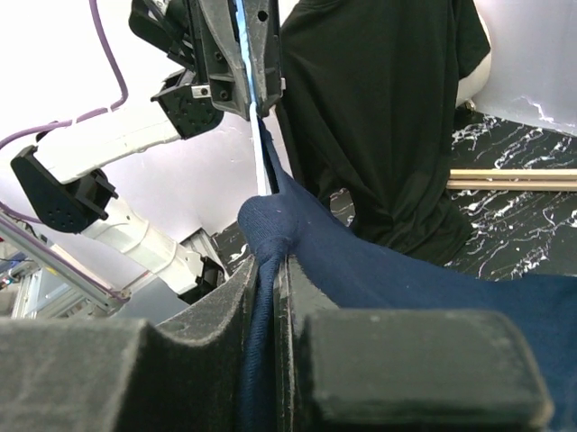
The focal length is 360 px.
what is distance of the surface at (451, 105) to the camera
Measure in cm. Roughly is fine. Spell it out. sixty-six centimetres
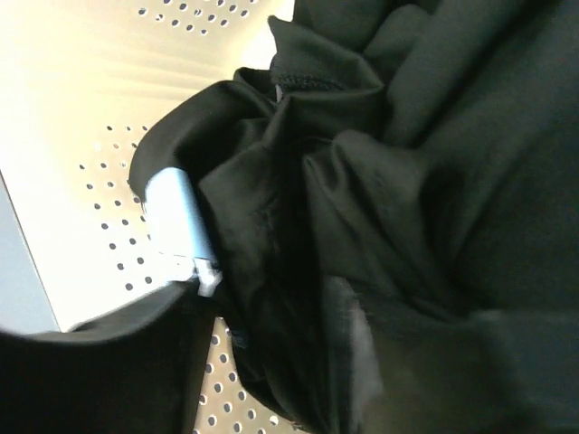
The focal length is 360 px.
what is distance of the surface at (317, 58) to the camera
Measure in cm. Roughly is fine. Spell it out. fifteen centimetres
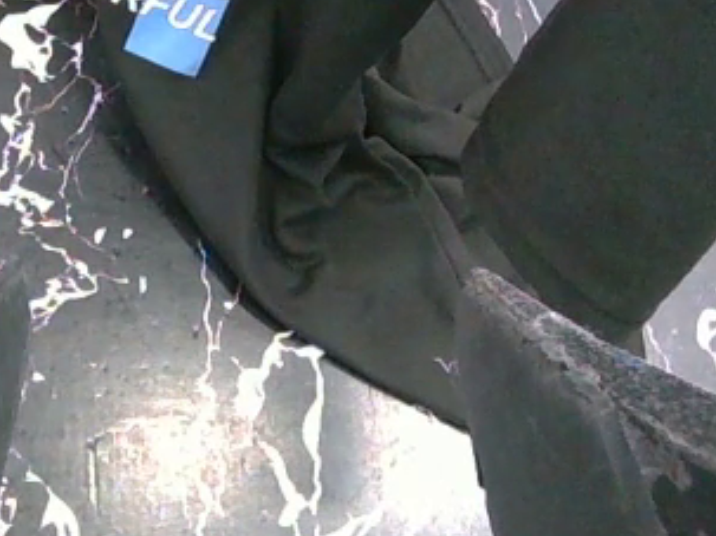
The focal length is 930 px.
what is distance of the surface at (230, 442) to the camera
Measure in cm. Roughly is fine. Spell it out. thirty-seven centimetres
